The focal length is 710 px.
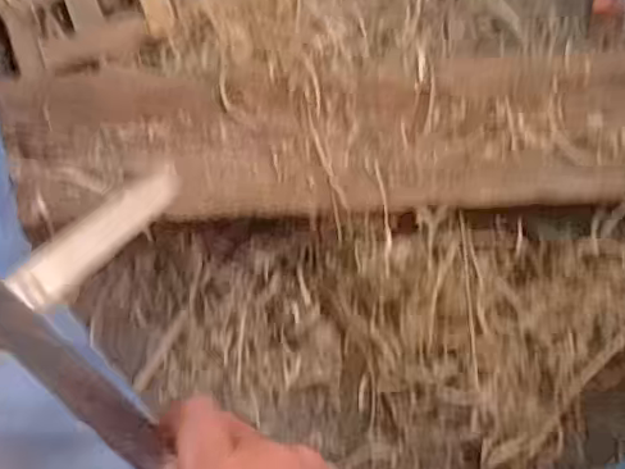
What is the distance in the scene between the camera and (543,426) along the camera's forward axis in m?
0.54

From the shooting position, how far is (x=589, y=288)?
1.795 ft

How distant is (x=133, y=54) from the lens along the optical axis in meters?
0.56

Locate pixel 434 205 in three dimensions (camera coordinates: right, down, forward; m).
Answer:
(0.089, -0.022, 0.514)

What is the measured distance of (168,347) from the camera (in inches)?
21.89

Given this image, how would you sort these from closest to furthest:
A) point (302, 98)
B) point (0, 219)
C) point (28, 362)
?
point (28, 362) → point (0, 219) → point (302, 98)

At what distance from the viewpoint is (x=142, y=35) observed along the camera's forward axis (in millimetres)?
558

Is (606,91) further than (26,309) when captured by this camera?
Yes

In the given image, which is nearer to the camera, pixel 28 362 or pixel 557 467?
pixel 28 362

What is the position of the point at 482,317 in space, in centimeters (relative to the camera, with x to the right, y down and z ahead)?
(12.9, 6.2, 54.4)

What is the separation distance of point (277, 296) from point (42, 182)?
0.616 ft

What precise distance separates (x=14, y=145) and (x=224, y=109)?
0.505 feet

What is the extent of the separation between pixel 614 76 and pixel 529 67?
0.205 ft

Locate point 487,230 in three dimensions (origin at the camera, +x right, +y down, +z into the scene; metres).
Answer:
(0.131, -0.004, 0.531)

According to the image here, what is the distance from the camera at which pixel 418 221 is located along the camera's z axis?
51.6 centimetres

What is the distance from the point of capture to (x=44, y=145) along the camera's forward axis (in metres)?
0.52

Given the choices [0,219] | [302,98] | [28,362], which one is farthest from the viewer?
[302,98]

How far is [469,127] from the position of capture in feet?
1.70

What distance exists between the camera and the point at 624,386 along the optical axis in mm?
551

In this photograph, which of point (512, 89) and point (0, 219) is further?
point (512, 89)

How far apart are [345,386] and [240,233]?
0.14m

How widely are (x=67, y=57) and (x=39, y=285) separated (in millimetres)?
307
